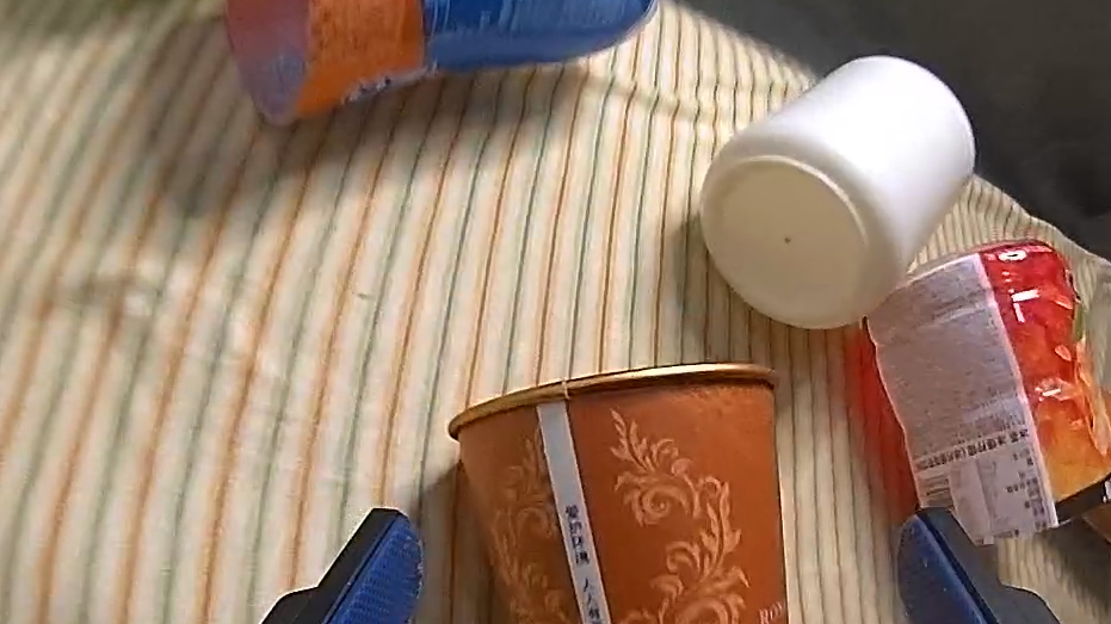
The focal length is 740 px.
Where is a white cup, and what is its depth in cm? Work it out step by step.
Position in the image: (826, 197)
Edges: (769, 117), (912, 260)
Span in the image = sqrt((912 - 769)^2 + (260 - 117)^2) = 202 px
True span ≈ 6.1 cm
Distance = focal length * true span / span in the image = 740 * 6.1 / 202 = 22.3 cm
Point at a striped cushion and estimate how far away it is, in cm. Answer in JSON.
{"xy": [82, 353], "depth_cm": 12.6}
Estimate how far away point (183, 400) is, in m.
0.138
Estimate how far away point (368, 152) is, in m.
0.189
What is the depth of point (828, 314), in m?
0.232
